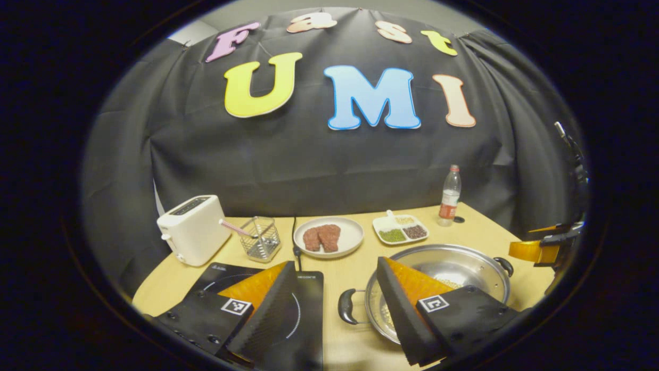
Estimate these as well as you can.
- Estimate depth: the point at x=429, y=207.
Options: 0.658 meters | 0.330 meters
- 0.658 meters
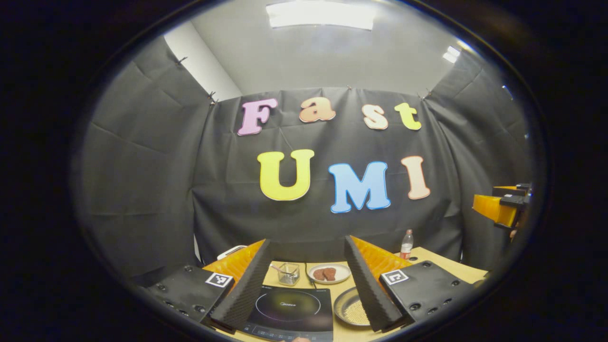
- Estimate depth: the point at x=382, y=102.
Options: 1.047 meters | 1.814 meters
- 1.047 meters
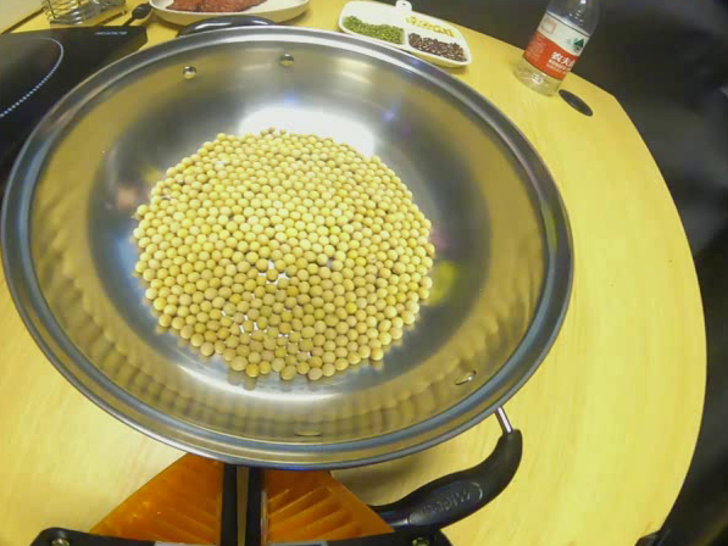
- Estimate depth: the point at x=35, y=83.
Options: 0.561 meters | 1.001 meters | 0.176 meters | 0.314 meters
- 0.176 meters
